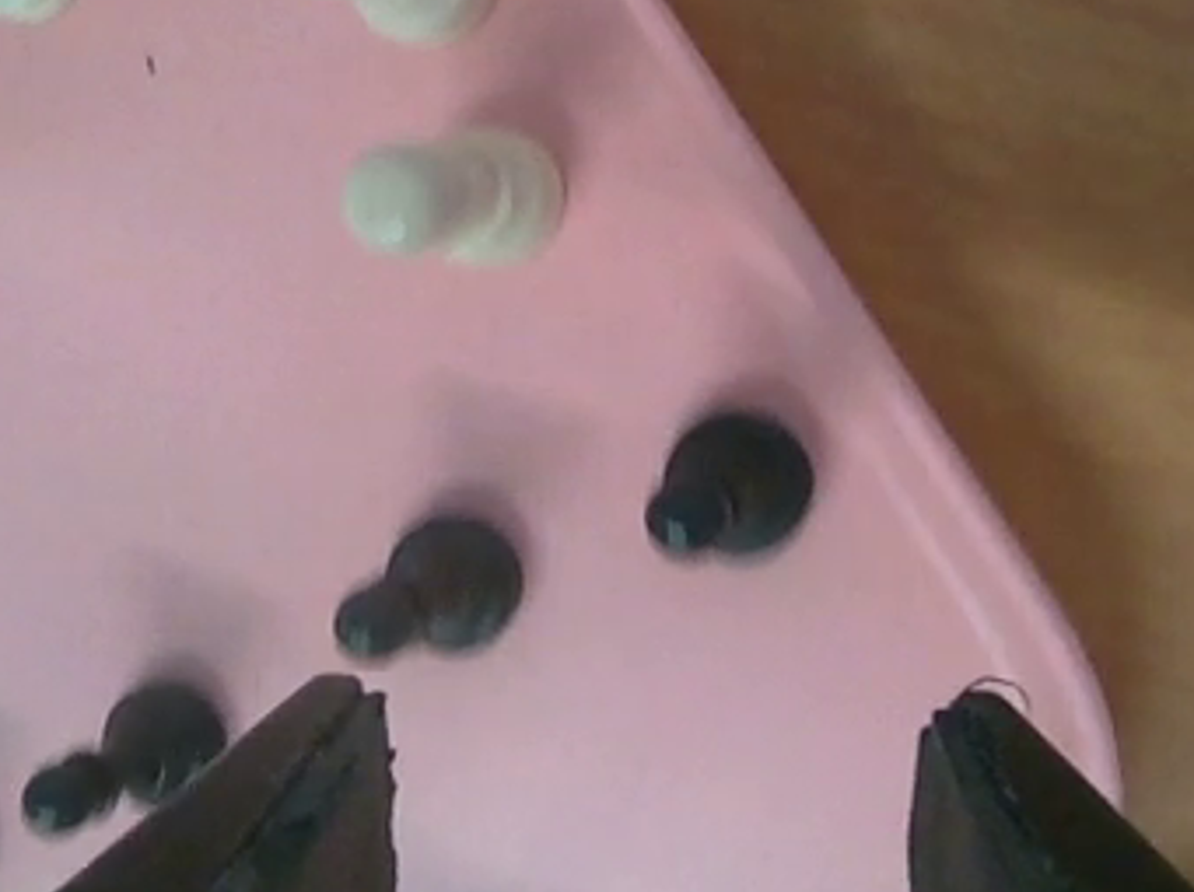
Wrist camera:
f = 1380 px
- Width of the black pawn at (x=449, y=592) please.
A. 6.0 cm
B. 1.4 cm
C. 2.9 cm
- B
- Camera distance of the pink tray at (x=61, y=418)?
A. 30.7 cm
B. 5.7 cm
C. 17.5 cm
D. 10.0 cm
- C
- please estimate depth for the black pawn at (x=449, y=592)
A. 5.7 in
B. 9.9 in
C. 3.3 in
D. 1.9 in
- A
